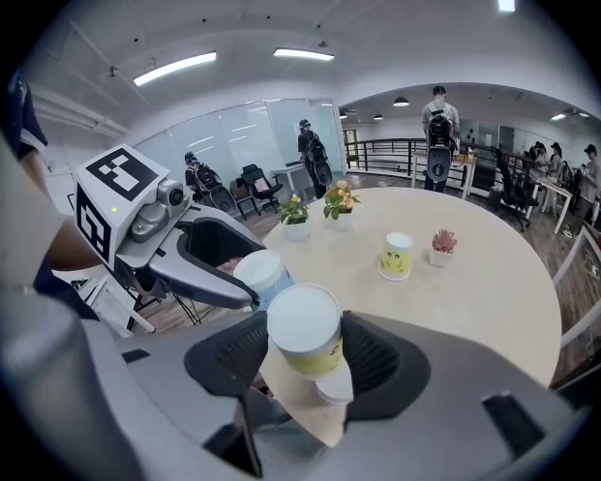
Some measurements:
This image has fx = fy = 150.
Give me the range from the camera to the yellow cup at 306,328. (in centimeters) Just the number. 8.6
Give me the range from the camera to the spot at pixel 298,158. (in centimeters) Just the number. 341.4
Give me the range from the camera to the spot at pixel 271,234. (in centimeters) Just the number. 54.8
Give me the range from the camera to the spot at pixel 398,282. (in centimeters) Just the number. 26.4
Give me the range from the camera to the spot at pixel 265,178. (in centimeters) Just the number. 301.3
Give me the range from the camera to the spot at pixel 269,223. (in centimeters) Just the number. 258.0
